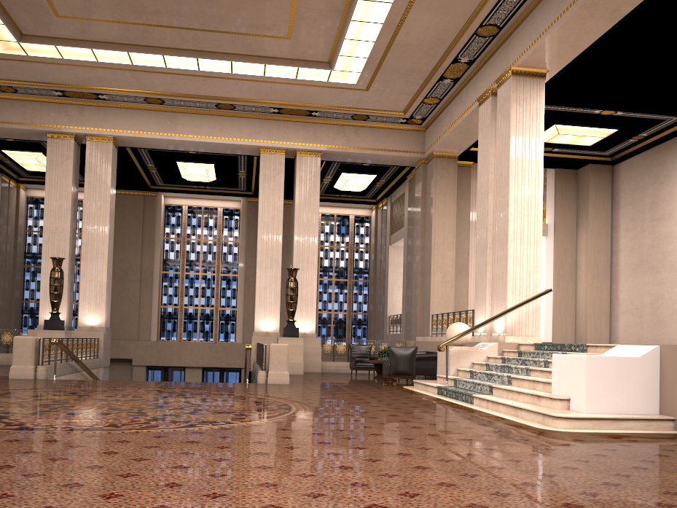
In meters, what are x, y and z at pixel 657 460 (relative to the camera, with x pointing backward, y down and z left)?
(-5.10, 1.68, -2.59)

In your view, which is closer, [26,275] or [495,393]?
[495,393]

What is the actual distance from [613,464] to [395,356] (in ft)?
28.5

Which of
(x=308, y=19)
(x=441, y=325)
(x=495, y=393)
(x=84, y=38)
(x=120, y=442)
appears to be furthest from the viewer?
(x=441, y=325)

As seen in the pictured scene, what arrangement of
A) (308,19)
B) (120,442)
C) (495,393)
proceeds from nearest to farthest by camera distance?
(120,442)
(495,393)
(308,19)

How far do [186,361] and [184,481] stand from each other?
67.5ft

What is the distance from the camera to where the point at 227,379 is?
2432 cm

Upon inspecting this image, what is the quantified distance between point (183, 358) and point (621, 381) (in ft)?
61.8

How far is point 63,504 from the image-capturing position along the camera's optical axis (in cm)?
322

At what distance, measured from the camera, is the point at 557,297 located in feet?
63.8

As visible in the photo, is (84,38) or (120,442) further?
(84,38)

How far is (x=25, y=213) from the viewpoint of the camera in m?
24.5

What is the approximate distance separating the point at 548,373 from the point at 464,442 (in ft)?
12.6

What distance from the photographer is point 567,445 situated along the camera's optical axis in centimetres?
576

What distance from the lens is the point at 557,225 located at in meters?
19.7

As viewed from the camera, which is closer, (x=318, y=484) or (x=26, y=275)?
(x=318, y=484)

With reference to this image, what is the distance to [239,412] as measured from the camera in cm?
769

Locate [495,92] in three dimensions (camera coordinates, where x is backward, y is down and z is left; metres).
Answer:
(-14.06, -3.39, -3.32)

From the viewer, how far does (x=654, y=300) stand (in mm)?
17017

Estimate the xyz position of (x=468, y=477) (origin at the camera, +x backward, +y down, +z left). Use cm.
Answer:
(-423, 151, -88)

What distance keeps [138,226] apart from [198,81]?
9.41 metres

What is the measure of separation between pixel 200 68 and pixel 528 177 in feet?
26.9

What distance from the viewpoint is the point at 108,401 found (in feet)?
27.9
